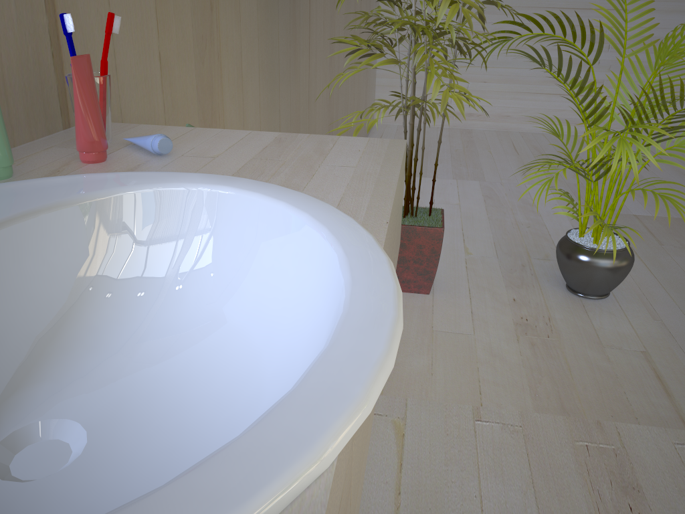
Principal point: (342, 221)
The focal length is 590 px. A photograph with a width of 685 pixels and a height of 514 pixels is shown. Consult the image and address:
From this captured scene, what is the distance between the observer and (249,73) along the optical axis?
185cm

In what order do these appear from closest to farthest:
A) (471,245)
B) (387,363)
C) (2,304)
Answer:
(387,363) < (2,304) < (471,245)

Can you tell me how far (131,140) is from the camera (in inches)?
32.4

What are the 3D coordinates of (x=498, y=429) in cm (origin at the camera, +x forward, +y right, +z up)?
(145, 38, -51)

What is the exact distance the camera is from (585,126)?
194 centimetres

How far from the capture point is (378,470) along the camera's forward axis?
132 cm

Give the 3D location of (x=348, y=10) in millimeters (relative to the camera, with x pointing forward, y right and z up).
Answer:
(3830, 41, 1365)

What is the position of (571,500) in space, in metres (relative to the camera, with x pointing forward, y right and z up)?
(1.25, 0.48, -0.59)

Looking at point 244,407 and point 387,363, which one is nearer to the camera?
point 387,363

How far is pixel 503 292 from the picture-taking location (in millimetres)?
2129

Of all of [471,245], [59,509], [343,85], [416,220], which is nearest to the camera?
[59,509]

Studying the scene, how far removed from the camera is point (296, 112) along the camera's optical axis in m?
2.54

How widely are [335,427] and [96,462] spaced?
28 centimetres

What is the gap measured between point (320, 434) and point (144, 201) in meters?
0.43

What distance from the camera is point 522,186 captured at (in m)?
3.36

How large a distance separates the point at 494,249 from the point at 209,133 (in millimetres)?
1797

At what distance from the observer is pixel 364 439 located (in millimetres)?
467

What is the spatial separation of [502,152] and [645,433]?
3.98 meters

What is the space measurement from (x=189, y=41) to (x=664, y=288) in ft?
8.05

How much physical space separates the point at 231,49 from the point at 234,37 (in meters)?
0.04

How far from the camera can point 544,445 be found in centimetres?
140

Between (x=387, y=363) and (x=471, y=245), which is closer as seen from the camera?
(x=387, y=363)

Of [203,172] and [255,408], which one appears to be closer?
[255,408]
